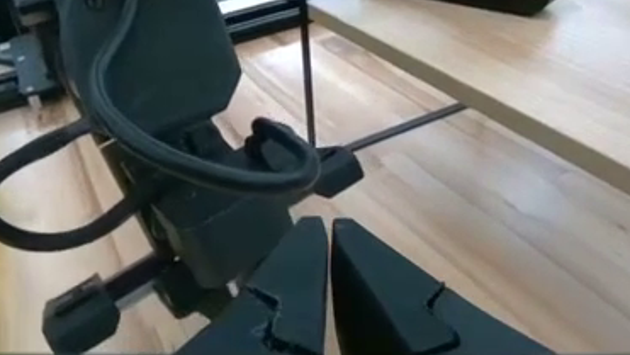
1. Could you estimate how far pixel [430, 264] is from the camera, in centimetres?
~38.6 cm.
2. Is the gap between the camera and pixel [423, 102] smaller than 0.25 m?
No.
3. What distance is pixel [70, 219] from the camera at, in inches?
~17.8 in.
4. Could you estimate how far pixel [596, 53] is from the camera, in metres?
~0.302 m.
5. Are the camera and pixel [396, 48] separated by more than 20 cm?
Yes.
